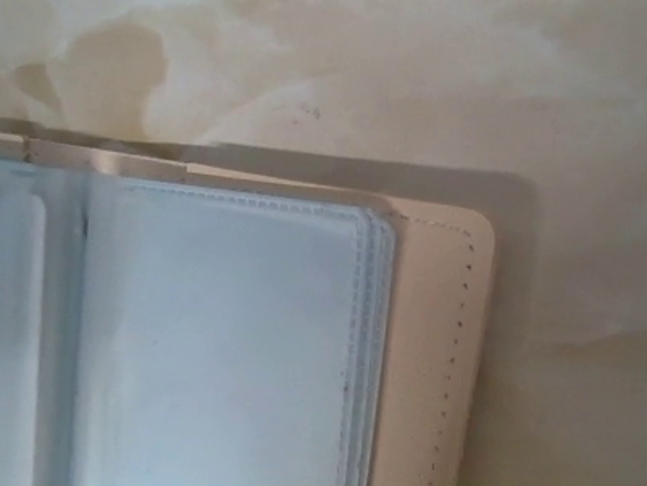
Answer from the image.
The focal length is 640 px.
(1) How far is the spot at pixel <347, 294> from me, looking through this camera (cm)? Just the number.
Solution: 10.3
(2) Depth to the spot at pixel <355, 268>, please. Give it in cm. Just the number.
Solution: 10.2
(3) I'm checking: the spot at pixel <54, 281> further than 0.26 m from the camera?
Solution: no
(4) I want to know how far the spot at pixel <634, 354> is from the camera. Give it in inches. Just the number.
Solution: 3.6
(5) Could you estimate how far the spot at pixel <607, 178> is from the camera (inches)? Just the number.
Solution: 3.7
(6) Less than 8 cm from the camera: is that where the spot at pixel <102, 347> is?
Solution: no
